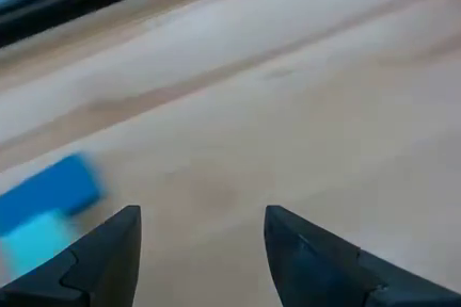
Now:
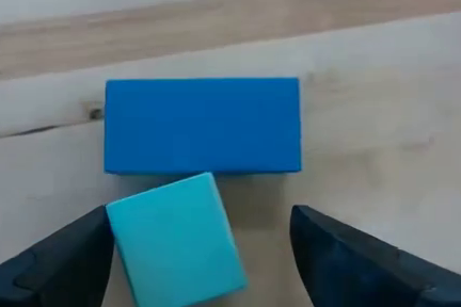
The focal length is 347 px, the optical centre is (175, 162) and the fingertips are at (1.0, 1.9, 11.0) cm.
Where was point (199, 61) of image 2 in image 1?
[47, 158]
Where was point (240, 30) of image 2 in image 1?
[66, 136]
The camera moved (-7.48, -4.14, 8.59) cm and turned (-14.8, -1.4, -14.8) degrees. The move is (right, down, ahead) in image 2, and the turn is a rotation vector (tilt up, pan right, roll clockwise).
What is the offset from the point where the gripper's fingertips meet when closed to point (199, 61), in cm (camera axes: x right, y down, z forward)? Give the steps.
Same point in image 1: (47, 158)
Lens distortion: small
Without the rotation = (47, 158) rotated by (14.8, 1.4, 14.8) degrees = (68, 34)
Disparity in x = 68 - 199 = -131 px
Pixels from centre = 68 - 175 = -107 px
Depth = (focal length × move right - pixels from centre × move ahead) / disparity = (347 × (-7.48) - (-107) × 8.59) / (-131) = (-2595.56 - (-919.13)) / (-131) = -1676.43 / (-131) = 12.8 cm
Right of the camera = (x - centre x) × depth / focal length = (199 - 175) × 12.8 / 347 = 0.9 cm
Down from the camera = (y - centre y) × depth / focal length = (61 - 162) × 12.8 / 347 = -3.7 cm
Offset = (right, down, depth) - fingertips = (0.9, -3.7, 12.8) - (1.0, 1.9, 11.0) = (-0.1, -5.6, 1.8) cm
Is that point where the fingertips would close? no
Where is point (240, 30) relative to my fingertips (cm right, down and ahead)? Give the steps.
Same point in image 1: (66, 136)
Lens distortion: small
Without the rotation = (66, 136) rotated by (14.8, 1.4, 14.8) degrees = (91, 15)
Disparity in x = 91 - 240 = -149 px
Pixels from centre = 91 - 175 = -84 px
Depth = (focal length × move right - pixels from centre × move ahead) / disparity = (347 × (-7.48) - (-84) × 8.59) / (-149) = (-2595.56 - (-721.56)) / (-149) = -1874 / (-149) = 12.6 cm
Right of the camera = (x - centre x) × depth / focal length = (240 - 175) × 12.6 / 347 = 2.4 cm
Down from the camera = (y - centre y) × depth / focal length = (30 - 162) × 12.6 / 347 = -4.8 cm
Offset = (right, down, depth) - fingertips = (2.4, -4.8, 12.6) - (1.0, 1.9, 11.0) = (1.4, -6.7, 1.6) cm
Is that point where the fingertips would close? no
